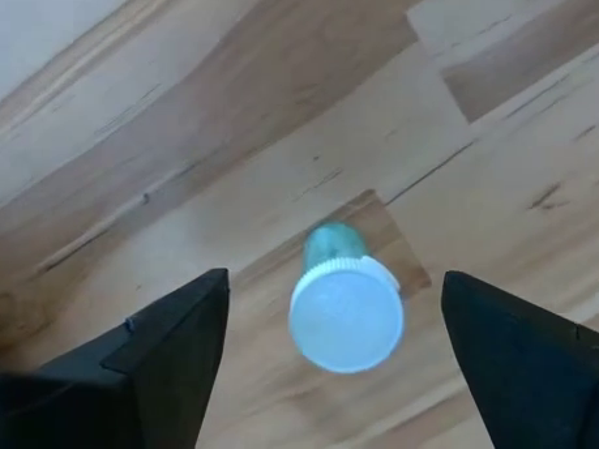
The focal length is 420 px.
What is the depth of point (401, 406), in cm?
17.0
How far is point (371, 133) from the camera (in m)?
0.15
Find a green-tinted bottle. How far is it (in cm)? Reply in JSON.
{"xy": [341, 303], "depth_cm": 9.7}
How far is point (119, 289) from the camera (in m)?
0.16
